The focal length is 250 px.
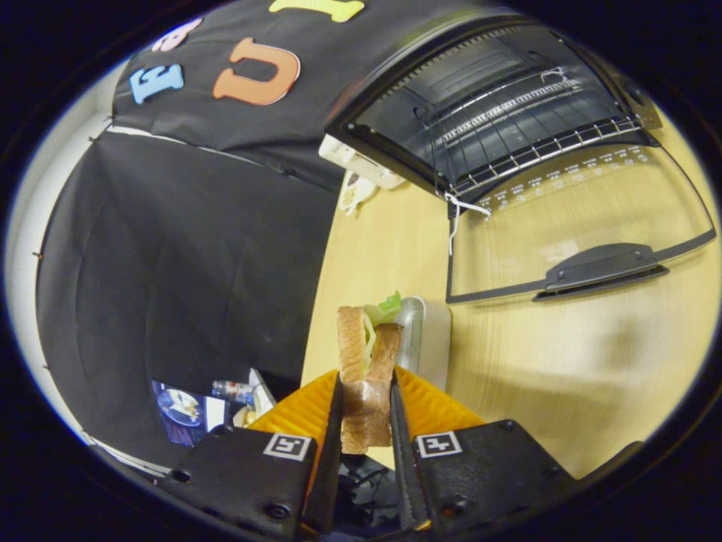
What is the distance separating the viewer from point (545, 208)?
0.579ft

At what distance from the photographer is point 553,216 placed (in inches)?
6.64

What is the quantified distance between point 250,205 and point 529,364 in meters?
0.945

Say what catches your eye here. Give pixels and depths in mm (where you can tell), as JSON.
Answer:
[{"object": "toaster oven", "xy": [495, 98]}, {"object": "sandwich", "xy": [368, 360]}, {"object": "wire rack", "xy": [533, 146]}, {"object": "wooden desk", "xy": [632, 377]}, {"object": "pale tray", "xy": [428, 342], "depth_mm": 195}]

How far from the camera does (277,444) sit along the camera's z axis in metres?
0.058

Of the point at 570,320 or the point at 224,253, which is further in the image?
the point at 224,253

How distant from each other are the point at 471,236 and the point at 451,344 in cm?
13.2

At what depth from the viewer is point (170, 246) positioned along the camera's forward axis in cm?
68.2

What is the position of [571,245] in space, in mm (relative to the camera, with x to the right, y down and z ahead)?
(175, -27, 149)

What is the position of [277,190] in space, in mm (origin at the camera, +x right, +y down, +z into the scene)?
(-324, -364, 880)

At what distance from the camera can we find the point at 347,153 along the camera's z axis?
1.040ft

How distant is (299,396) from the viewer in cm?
10.4

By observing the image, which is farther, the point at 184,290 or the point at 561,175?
the point at 184,290

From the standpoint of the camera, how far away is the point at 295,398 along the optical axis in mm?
101

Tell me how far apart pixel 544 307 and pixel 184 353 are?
100.0 cm

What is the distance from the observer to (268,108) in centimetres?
57.7

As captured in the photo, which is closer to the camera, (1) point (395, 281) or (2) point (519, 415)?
(2) point (519, 415)

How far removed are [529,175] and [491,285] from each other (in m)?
0.144
